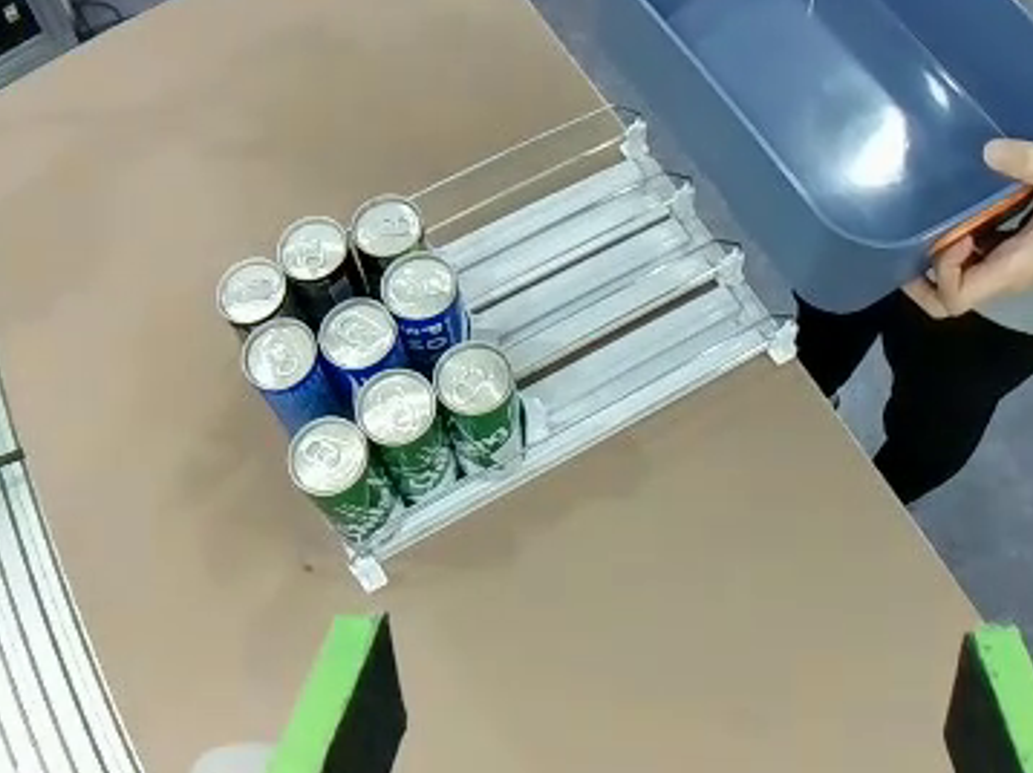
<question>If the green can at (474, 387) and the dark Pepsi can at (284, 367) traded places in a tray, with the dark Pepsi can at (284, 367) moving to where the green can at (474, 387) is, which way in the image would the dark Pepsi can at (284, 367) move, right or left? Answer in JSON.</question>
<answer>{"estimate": "right"}</answer>
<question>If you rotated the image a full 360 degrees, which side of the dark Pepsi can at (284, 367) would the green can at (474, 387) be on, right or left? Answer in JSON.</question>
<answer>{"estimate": "right"}</answer>
